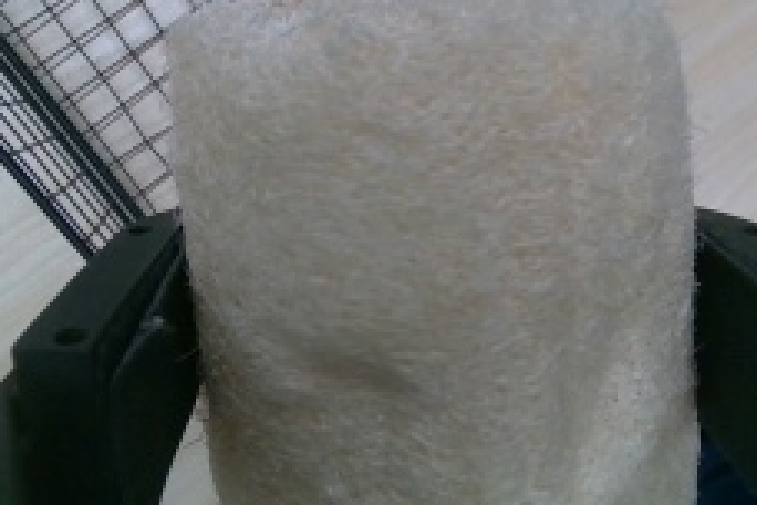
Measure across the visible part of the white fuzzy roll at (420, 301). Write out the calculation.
Physical span ≈ 5.5 cm
Edge pixels: (201, 308), (689, 293)
Apparent span = √((689 − 201)² + (308 − 293)²) = 488 px
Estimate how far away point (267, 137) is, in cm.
7.0
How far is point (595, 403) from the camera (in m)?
0.077
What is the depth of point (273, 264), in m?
0.073
